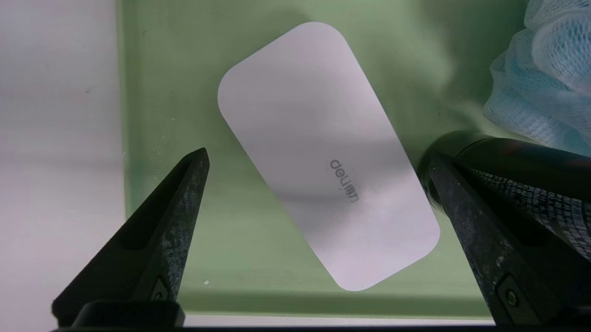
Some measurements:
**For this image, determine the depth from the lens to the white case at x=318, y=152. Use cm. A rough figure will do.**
approx. 13 cm

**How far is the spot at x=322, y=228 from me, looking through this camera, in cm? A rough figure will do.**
approx. 14 cm

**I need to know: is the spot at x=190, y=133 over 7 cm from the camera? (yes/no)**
yes

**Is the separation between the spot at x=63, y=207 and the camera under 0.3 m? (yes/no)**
yes

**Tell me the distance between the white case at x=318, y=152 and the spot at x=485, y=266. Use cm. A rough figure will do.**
approx. 7 cm

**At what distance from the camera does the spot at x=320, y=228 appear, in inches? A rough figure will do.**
approx. 6 in

